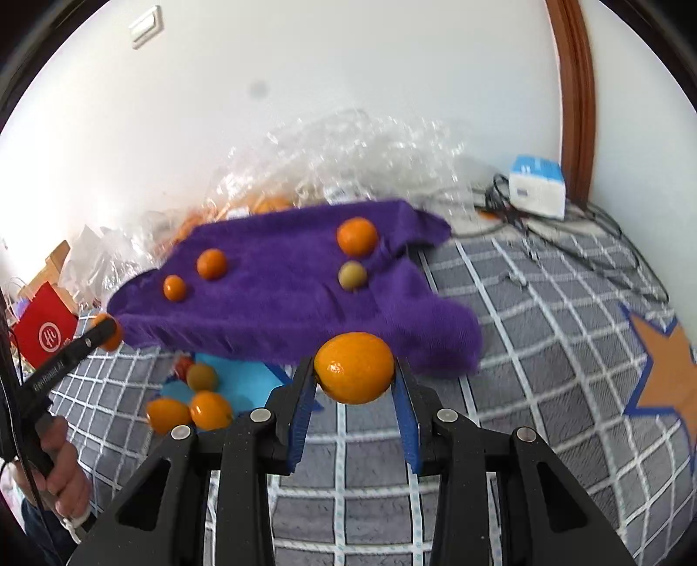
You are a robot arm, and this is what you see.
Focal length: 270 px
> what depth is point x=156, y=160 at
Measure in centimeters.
~41.1 cm
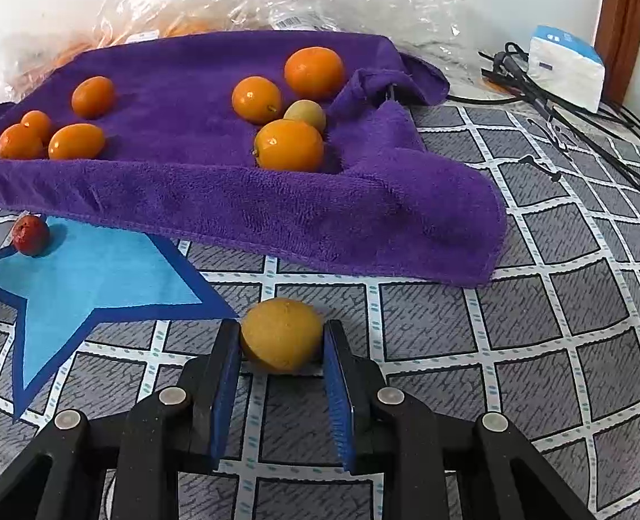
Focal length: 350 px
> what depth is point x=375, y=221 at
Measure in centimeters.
~13.1 cm
